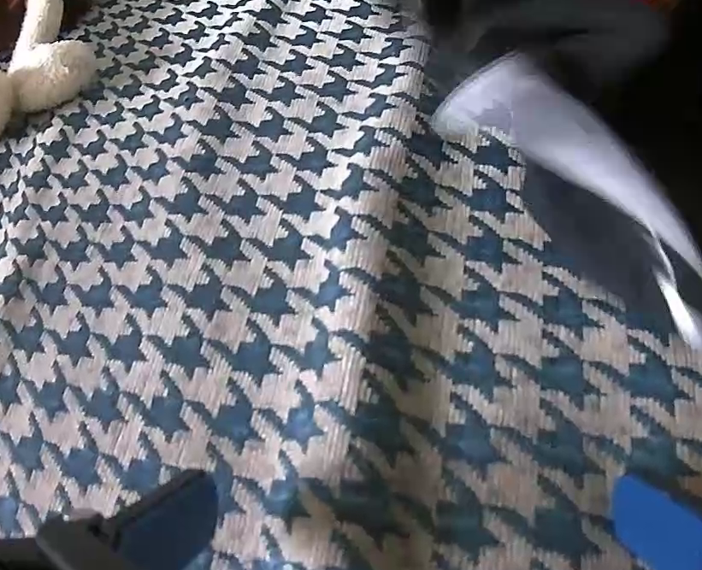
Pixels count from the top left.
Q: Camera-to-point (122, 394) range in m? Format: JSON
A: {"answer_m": 0.20}
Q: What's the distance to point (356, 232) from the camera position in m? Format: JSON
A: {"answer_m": 0.20}
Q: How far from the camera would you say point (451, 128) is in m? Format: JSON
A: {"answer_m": 0.23}
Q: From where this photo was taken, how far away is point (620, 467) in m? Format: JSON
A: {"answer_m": 0.14}
